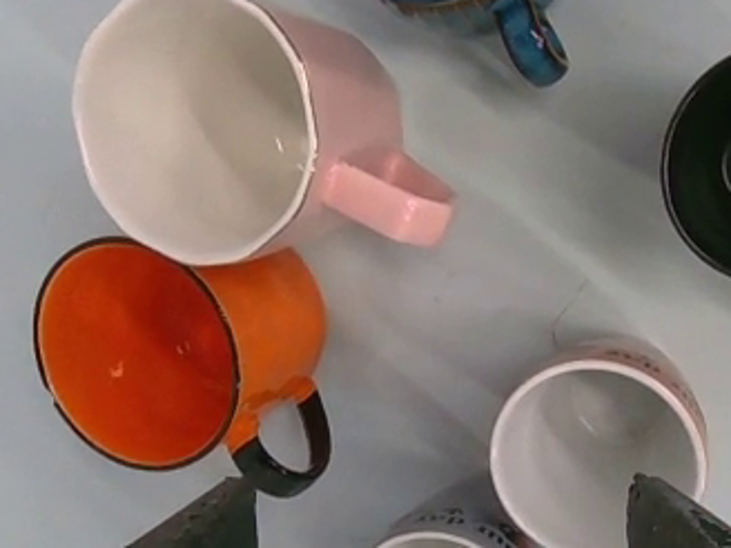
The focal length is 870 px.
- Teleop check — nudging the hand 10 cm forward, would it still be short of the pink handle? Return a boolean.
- True
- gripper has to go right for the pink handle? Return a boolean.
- False
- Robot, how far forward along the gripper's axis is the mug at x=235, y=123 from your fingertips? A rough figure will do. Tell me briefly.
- 23 cm from the fingertips.
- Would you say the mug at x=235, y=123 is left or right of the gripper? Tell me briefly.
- Left.
